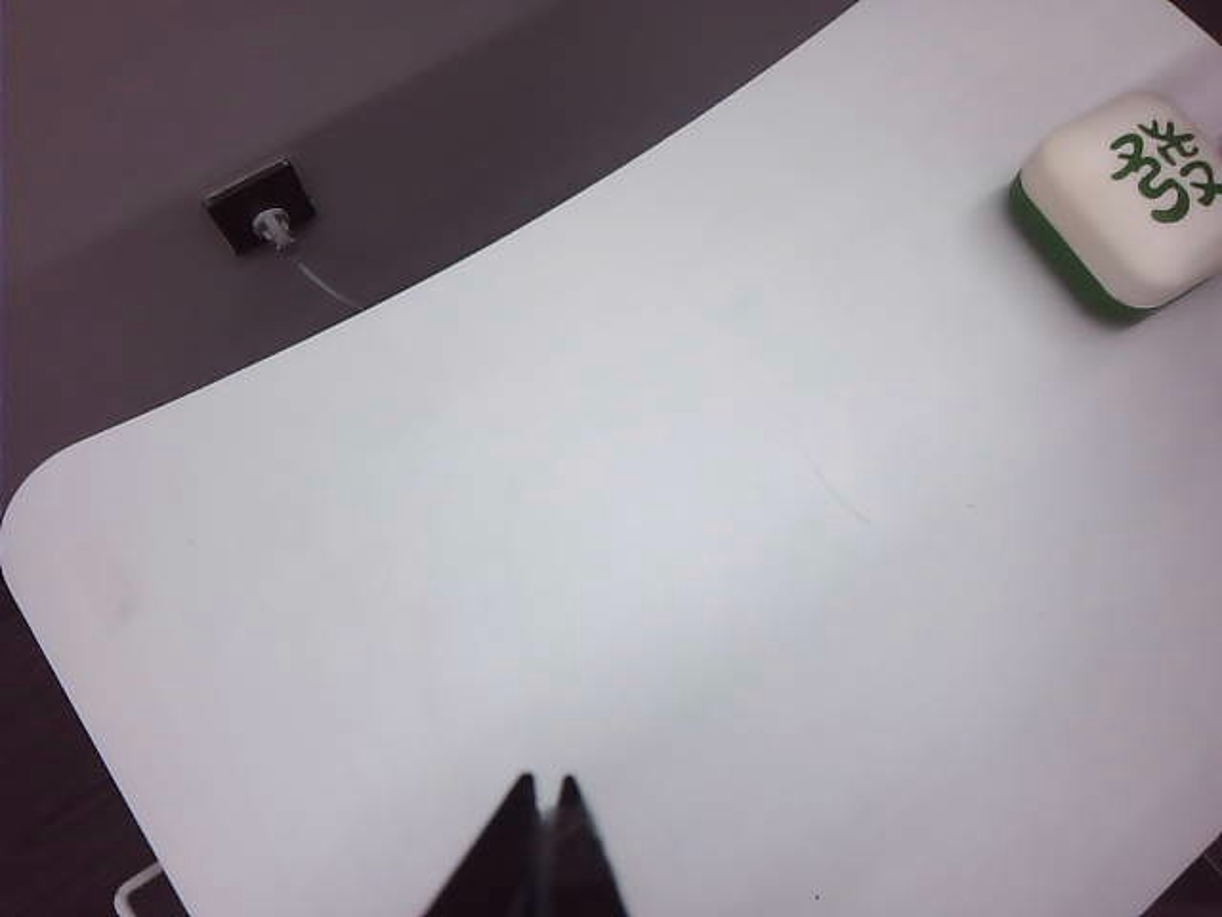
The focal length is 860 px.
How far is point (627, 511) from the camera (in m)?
0.424
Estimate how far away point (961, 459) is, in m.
0.441
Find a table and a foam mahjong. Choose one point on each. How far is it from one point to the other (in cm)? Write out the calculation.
Table: pixel (629, 537), depth ≈ 42.0 cm
Foam mahjong: pixel (1127, 203), depth ≈ 42.7 cm
Offset across the image ≈ 29.4 cm
Depth offset = 42.7 - 42.0 = 0.7 cm
Straight-line distance = √(offset across the image² + depth offset²) = √(29.4² + 0.7²) = 29.4 cm
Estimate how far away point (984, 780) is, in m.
0.390
